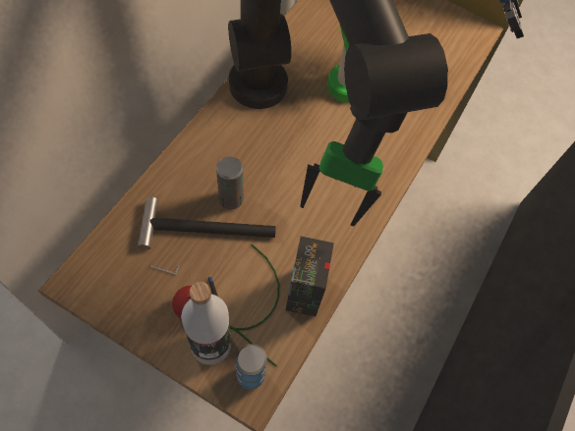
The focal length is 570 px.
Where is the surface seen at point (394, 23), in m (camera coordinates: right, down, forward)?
(0.149, -0.269, 0.797)

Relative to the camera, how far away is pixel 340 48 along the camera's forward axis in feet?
4.870

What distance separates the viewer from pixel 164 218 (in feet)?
3.955

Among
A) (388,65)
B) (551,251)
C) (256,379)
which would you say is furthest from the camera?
(551,251)

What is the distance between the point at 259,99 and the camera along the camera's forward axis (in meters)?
1.347

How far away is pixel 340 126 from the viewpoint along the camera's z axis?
4.494 ft

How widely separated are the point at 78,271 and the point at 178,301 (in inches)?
9.10

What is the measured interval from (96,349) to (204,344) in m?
0.931

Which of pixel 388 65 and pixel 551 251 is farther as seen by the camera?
pixel 551 251

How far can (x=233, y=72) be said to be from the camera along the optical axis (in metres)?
1.378

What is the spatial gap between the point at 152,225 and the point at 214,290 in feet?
0.619

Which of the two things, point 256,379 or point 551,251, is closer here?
point 256,379

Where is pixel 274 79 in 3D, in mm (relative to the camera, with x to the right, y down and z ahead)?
(-30, -322, 1358)

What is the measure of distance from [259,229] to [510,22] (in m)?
0.709

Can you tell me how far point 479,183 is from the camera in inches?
83.66

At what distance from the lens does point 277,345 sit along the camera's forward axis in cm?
111.6

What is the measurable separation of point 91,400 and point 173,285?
74.4 centimetres

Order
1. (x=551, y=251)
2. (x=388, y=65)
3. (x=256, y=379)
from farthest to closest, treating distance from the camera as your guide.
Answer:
(x=551, y=251)
(x=256, y=379)
(x=388, y=65)

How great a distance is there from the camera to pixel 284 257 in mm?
1202

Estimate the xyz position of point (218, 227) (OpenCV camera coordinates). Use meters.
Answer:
(-0.142, 0.025, 1.198)

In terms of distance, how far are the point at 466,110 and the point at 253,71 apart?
126.7 cm

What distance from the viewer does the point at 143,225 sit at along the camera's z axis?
1189 mm

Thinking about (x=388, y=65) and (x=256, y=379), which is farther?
(x=256, y=379)
